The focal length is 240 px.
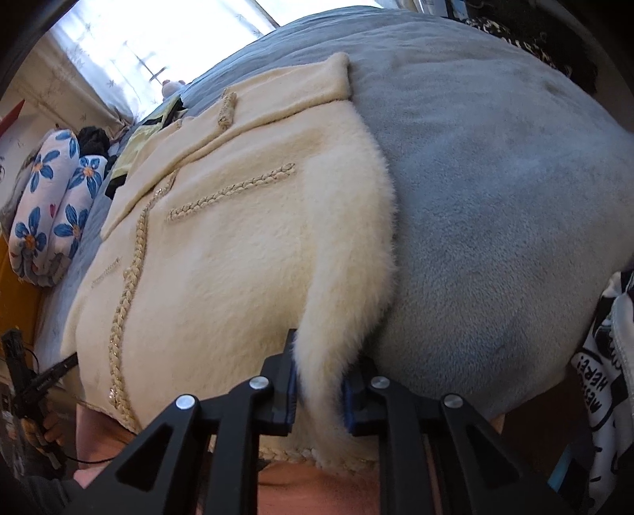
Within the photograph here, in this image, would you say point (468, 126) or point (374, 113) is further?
point (374, 113)

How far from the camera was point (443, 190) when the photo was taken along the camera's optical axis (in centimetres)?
11.8

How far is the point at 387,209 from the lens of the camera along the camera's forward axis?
0.402ft

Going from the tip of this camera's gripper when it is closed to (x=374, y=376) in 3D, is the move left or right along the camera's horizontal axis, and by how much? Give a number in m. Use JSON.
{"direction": "right", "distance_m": 0.019}

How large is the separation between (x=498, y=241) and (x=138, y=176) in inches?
22.92

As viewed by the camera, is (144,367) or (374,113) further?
(374,113)

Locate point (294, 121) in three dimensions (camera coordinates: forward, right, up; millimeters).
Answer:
(221, -25, 161)

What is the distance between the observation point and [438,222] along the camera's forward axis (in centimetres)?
10.9

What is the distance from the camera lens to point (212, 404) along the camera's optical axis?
2.60 inches

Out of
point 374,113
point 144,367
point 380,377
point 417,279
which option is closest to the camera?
point 380,377

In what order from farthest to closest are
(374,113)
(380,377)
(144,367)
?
(374,113)
(144,367)
(380,377)

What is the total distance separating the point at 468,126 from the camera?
0.451 feet

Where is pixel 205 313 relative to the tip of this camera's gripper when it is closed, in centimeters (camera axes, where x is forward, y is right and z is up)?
(0.3, -6.8, 1.2)

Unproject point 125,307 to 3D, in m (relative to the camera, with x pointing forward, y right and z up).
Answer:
(0.176, -0.182, -0.033)

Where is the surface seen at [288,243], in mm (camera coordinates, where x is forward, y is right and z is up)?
(135, -16, 16)

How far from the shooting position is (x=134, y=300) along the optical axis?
0.585 ft

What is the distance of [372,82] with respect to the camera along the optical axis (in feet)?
0.744

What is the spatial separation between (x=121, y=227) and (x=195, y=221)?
0.257m

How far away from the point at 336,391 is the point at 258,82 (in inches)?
20.24

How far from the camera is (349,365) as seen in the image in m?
0.089

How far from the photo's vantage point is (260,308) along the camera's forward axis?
0.120 meters

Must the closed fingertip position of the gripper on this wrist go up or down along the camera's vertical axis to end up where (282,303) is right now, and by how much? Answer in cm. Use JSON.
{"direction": "up", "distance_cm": 2.2}

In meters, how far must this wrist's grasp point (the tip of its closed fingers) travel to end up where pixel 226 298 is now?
0.058

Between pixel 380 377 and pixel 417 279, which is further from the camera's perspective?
pixel 417 279

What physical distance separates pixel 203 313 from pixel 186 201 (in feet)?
0.454

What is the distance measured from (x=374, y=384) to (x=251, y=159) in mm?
208

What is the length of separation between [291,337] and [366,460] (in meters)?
0.066
